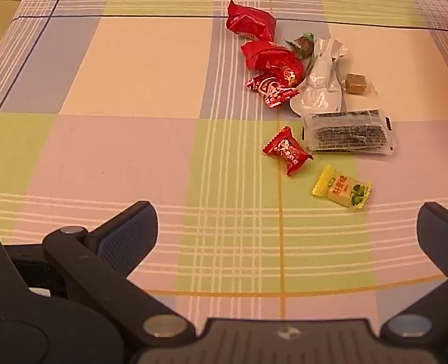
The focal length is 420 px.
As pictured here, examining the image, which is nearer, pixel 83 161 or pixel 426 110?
pixel 83 161

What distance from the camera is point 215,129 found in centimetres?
39.3

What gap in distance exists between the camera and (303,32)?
480mm

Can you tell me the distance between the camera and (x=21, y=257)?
95mm

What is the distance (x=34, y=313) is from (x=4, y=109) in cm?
40.4

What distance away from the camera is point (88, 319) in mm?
67

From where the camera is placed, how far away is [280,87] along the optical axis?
0.396 metres

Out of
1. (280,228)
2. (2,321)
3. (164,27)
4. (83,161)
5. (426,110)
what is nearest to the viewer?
(2,321)

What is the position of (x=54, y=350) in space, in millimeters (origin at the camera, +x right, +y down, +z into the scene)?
(-27, 27, 59)

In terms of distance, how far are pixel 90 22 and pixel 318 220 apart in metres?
0.372

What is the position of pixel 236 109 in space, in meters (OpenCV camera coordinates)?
(0.012, -0.071, 0.409)

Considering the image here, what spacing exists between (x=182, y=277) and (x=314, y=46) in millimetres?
295

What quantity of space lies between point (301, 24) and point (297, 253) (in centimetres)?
30.7

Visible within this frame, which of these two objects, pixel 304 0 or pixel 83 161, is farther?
pixel 304 0

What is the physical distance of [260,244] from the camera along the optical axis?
0.326 meters

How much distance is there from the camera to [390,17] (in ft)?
1.651

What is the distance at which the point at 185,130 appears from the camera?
0.391 metres

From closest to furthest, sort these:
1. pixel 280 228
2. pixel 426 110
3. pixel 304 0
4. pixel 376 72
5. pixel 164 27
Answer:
pixel 280 228
pixel 426 110
pixel 376 72
pixel 164 27
pixel 304 0

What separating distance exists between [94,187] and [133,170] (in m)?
0.039

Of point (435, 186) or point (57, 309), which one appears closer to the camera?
point (57, 309)

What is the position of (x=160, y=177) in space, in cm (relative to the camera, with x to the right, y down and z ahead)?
(-5.6, -0.3, 36.2)

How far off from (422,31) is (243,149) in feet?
1.042

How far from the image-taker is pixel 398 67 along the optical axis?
1.463 ft
